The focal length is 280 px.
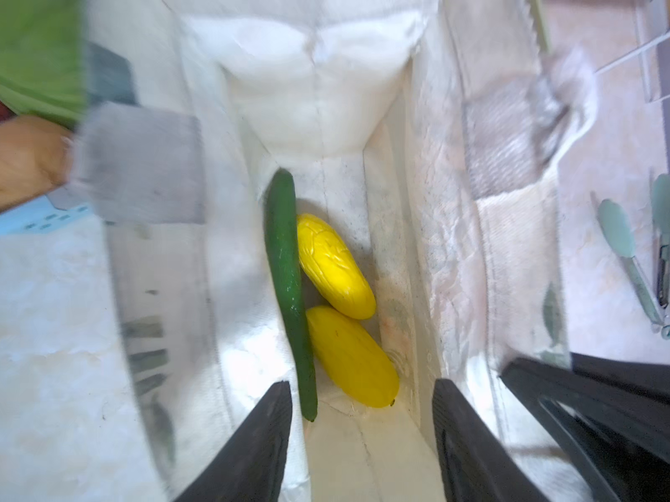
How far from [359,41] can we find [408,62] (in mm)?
28

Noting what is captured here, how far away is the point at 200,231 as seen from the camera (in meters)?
0.112

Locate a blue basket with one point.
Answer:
(18, 224)

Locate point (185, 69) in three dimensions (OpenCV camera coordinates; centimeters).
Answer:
(-5.3, -6.1, 10.3)

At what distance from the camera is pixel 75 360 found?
0.286 m

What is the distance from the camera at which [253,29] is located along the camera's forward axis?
103mm

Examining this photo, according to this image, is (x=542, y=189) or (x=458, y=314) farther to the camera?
(x=458, y=314)

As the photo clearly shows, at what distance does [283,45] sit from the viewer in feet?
0.360

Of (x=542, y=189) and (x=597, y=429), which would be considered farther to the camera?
(x=597, y=429)

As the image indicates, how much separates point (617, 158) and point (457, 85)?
52.7 centimetres

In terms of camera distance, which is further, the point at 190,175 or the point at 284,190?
the point at 284,190

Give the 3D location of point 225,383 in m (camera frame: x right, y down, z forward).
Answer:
(-0.044, 0.050, 0.120)

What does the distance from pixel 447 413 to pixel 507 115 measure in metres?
0.092

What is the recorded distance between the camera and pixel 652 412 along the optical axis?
0.085 metres

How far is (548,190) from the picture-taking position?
0.089m

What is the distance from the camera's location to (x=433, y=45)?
0.106 m

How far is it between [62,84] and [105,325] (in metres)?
0.195

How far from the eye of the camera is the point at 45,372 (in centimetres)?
28.2
